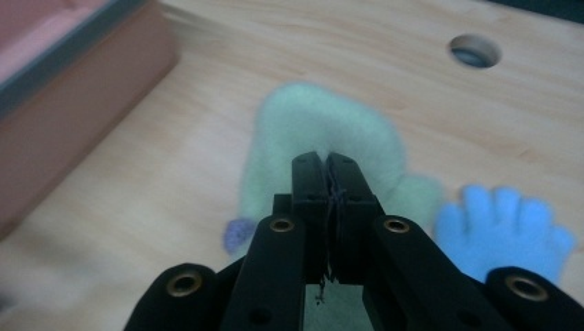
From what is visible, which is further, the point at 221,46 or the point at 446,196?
the point at 221,46

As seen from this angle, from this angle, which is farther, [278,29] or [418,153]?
[278,29]

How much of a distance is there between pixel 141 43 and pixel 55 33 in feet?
0.515

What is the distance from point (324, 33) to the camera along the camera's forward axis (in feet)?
1.033

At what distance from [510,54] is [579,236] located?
0.600 feet

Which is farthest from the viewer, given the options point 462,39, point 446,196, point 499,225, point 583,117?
point 462,39

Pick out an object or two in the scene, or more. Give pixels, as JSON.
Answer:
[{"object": "pale green fuzzy glove", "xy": [324, 130]}]

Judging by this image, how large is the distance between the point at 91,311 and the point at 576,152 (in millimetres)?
382

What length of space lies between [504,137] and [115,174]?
1.067ft

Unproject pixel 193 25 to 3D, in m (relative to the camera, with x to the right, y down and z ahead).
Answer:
(-0.106, -0.154, 0.325)

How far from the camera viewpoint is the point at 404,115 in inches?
10.36

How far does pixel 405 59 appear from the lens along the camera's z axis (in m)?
0.295

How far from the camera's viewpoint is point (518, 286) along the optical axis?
0.055 m

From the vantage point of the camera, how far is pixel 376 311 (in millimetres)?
69

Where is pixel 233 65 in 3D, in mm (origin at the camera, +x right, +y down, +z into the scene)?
(-57, -100, 296)

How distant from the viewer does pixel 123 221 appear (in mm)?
223

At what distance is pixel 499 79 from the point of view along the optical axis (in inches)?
11.05

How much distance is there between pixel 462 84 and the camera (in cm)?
27.8
